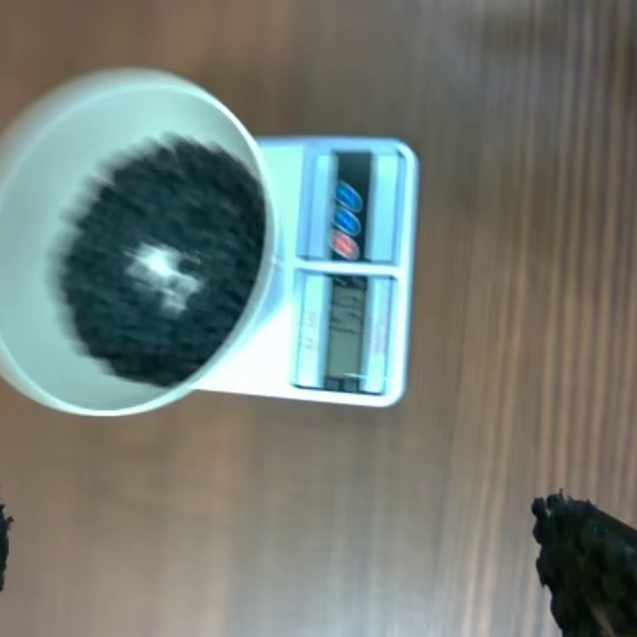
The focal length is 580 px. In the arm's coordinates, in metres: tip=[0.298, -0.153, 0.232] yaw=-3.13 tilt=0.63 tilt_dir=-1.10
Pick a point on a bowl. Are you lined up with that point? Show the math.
Bowl: at (126, 108)
Spot straight below the gripper: (417, 422)
Offset right in the image: about -0.138 m
Offset up in the image: about 0.163 m
Image right, in the arm's axes = (cos(yaw), sin(yaw)) = (cos(-3.13), sin(-3.13)) = (-1.000, -0.012)
Image up, in the arm's axes = (-sin(yaw), cos(yaw)) = (0.012, -1.000)
Move = offset right * image right + offset up * image up = -0.138 * (-1.000, -0.012) + 0.163 * (0.012, -1.000) = (0.140, -0.161) m
Goal = tip + move = (0.298, -0.153) + (0.140, -0.161) = (0.438, -0.314) m
Length of the move = sqrt(0.140^2 + (-0.161)^2) = 0.213 m
Lined up (within 0.02 m)? 0.213 >= 0.02, so no
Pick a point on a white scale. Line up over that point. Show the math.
White scale: at (322, 353)
Spot straight below the gripper: (417, 422)
Offset right in the image: about -0.050 m
Offset up in the image: about 0.038 m
Image right, in the arm's axes = (cos(yaw), sin(yaw)) = (cos(-3.13), sin(-3.13)) = (-1.000, -0.012)
Image up, in the arm's axes = (-sin(yaw), cos(yaw)) = (0.012, -1.000)
Move = offset right * image right + offset up * image up = -0.050 * (-1.000, -0.012) + 0.038 * (0.012, -1.000) = (0.050, -0.037) m
Goal = tip + move = (0.298, -0.153) + (0.050, -0.037) = (0.348, -0.190) m
Length of the move = sqrt(0.050^2 + (-0.037)^2) = 0.062 m
Lined up to begin with (within 0.02 m)? 0.062 >= 0.02, so no
